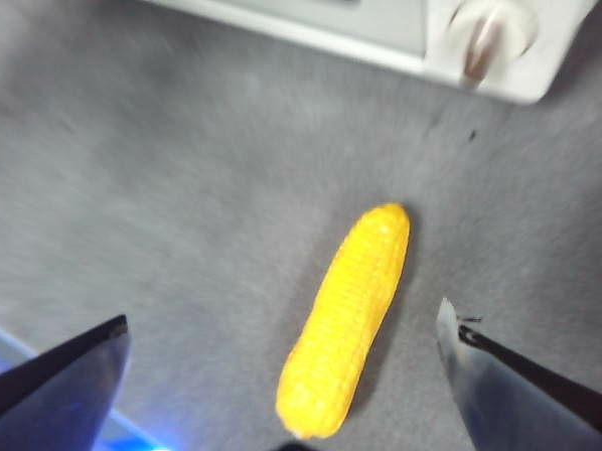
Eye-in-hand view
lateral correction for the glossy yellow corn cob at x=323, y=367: right
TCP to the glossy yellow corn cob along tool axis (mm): 72
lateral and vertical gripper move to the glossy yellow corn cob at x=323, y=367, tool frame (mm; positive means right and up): (18, -68)
